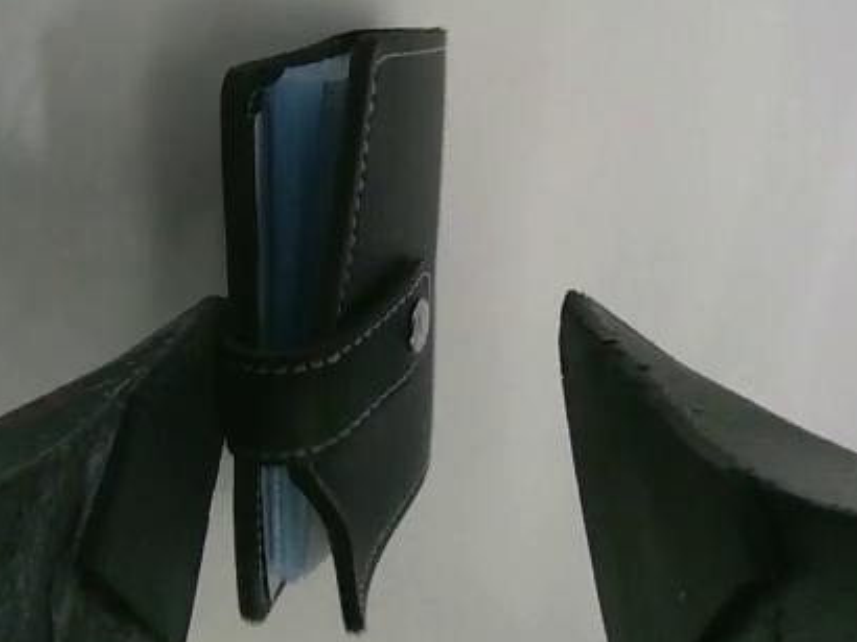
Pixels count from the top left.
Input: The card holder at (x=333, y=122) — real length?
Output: 9.3 centimeters
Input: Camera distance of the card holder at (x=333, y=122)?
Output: 13.7 centimeters
